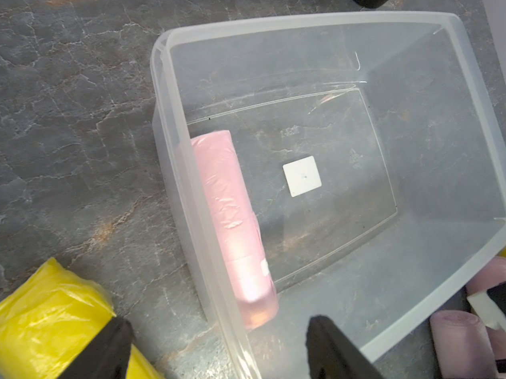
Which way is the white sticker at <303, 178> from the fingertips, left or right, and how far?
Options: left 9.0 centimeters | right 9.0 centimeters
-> right 9.0 centimeters
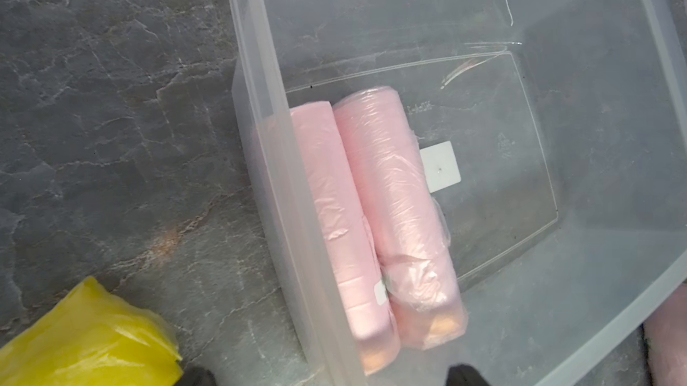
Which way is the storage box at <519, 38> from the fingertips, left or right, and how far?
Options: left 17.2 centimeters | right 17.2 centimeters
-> right 17.2 centimeters
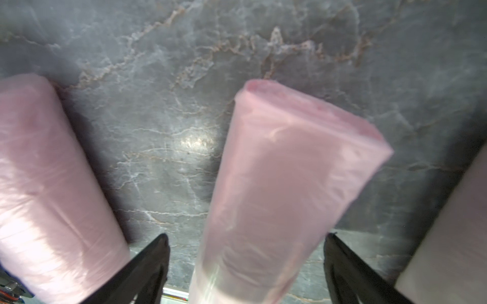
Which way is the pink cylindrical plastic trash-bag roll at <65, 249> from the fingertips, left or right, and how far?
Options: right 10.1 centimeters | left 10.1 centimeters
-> left 10.1 centimeters
